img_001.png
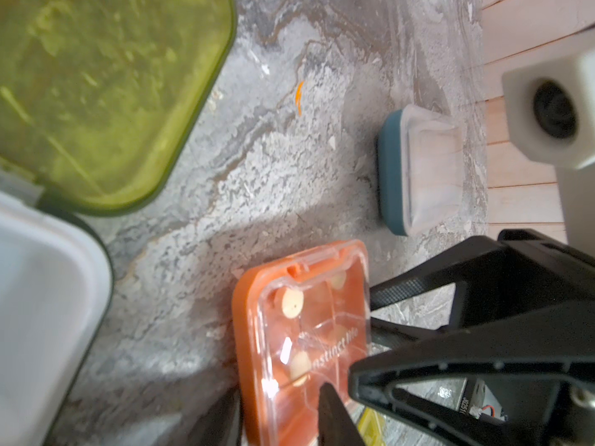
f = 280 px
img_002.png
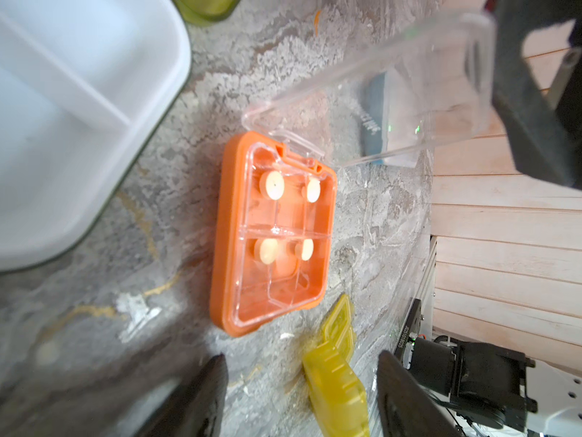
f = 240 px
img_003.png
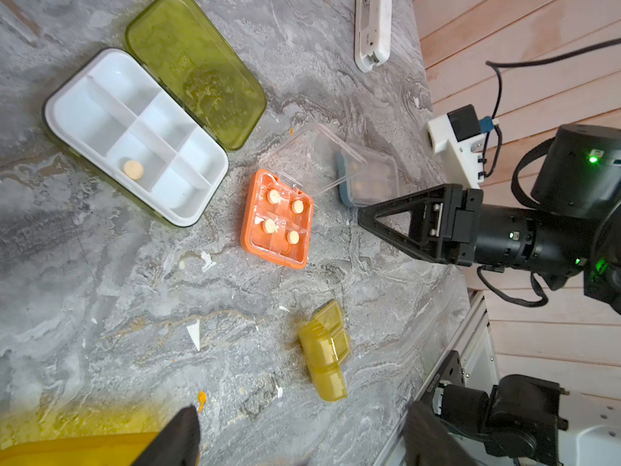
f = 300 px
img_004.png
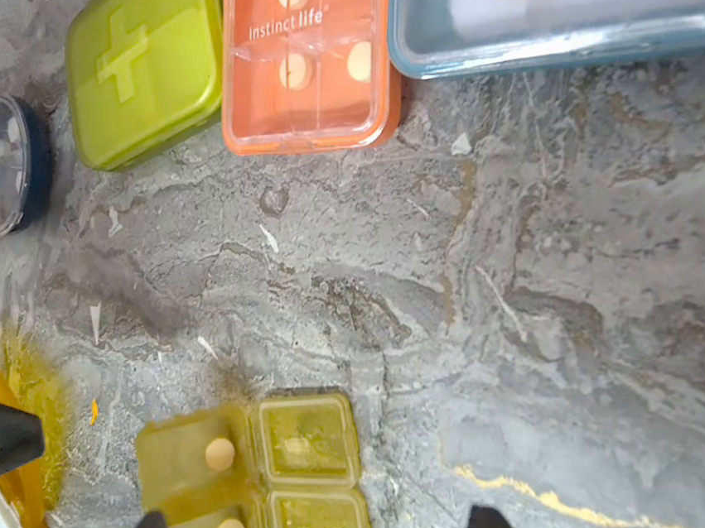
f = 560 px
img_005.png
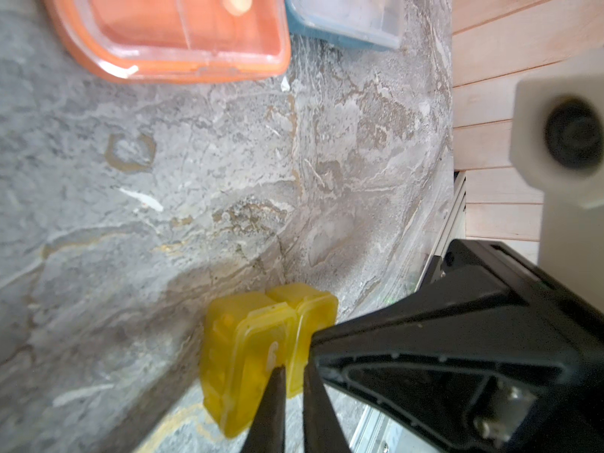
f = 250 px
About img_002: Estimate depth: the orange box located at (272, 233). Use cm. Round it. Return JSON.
{"value_cm": 10}
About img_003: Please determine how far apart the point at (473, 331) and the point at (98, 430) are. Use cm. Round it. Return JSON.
{"value_cm": 63}
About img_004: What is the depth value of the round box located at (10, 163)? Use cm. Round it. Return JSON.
{"value_cm": 29}
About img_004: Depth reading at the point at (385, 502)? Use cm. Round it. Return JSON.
{"value_cm": 19}
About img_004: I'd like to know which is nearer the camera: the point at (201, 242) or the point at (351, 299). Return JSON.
{"value": "point at (351, 299)"}
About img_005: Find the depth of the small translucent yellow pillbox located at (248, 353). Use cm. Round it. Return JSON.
{"value_cm": 9}
